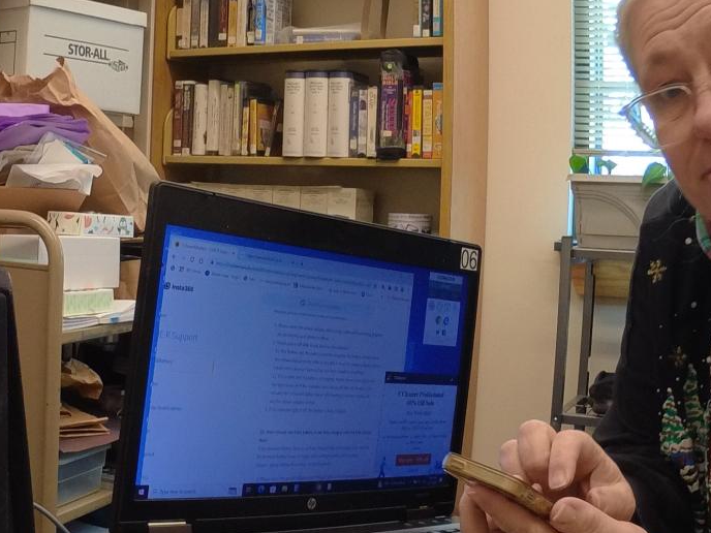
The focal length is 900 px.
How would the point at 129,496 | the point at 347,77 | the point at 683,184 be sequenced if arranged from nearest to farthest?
the point at 129,496 < the point at 683,184 < the point at 347,77

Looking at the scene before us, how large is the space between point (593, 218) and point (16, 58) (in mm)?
1671

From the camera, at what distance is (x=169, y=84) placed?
329cm

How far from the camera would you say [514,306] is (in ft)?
10.3

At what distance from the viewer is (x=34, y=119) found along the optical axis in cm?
195

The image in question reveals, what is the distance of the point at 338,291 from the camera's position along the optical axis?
2.80ft

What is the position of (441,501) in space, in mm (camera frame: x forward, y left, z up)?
(952, -93, -253)

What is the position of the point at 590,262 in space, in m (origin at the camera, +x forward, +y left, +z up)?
(2.75, -0.72, 0.01)

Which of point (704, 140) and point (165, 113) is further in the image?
point (165, 113)

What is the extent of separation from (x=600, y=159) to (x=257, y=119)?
1173 mm

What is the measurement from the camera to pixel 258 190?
3.17m

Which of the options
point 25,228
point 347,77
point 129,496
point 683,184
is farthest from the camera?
point 347,77

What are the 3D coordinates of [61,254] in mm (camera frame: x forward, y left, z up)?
(1694, 548, 21)

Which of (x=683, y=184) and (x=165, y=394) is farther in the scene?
(x=683, y=184)

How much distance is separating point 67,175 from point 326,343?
1243mm

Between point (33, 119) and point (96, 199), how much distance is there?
0.25 m

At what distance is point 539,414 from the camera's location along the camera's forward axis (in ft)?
10.2

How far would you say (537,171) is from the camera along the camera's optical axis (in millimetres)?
3119

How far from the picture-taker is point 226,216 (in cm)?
77

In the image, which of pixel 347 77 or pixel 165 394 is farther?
pixel 347 77

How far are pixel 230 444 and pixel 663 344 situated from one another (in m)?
0.48

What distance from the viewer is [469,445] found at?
3.03m

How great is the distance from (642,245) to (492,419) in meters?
2.22
